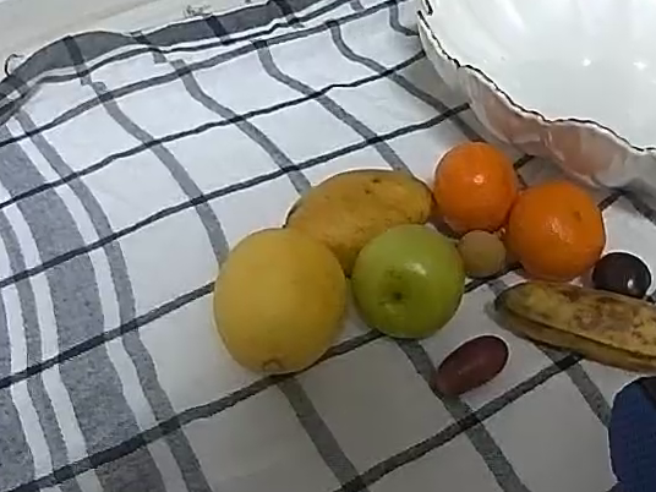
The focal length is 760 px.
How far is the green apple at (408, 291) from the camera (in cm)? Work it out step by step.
True span ≈ 4.8 cm
Endpoints: (408, 224), (408, 338)
Span in the image = 338 − 224 = 114 px
Depth = focal length × true span / span in the image = 760 × 4.8 / 114 = 32.0 cm
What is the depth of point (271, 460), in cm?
28.1
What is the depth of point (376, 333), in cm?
32.8
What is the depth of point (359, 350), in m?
0.321
